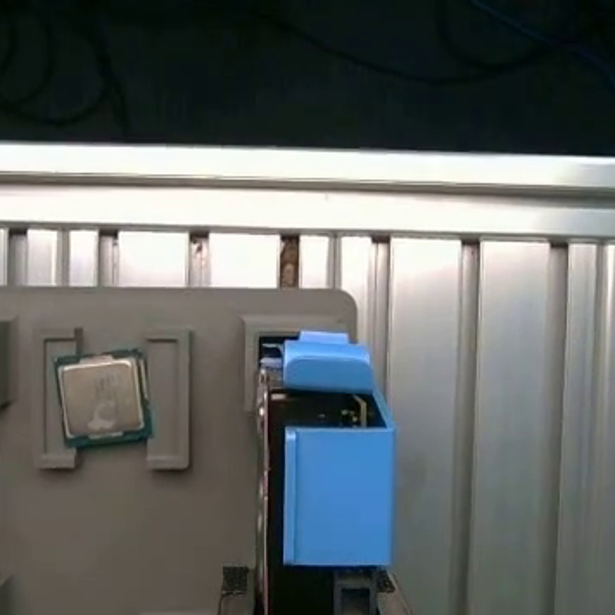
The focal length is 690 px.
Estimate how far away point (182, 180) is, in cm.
30.0
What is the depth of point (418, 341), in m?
0.303
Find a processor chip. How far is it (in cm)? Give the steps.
Position in the image: (101, 386)
Edges: (98, 355), (108, 442)
Apparent size = √((108 - 98)² + (442 - 355)²) = 88 px
True size ≈ 3.7 cm
Distance = focal length × true size / apparent size = 690 × 3.7 / 88 = 29.0 cm
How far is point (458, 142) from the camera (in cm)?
114.2
